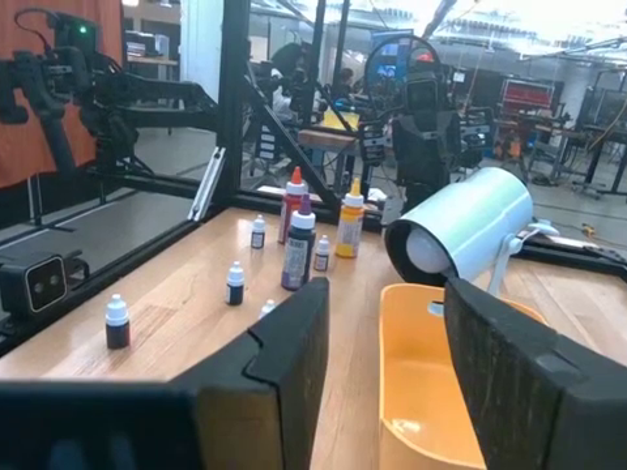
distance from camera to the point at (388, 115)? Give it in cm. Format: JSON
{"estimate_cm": 60.0}
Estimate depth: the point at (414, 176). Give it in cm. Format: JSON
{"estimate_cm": 60.8}
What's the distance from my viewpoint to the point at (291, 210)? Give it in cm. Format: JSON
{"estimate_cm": 66.3}
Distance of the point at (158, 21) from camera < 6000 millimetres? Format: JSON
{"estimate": true}
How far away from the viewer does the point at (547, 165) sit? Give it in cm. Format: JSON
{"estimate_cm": 414.3}
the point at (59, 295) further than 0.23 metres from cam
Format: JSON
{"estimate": true}
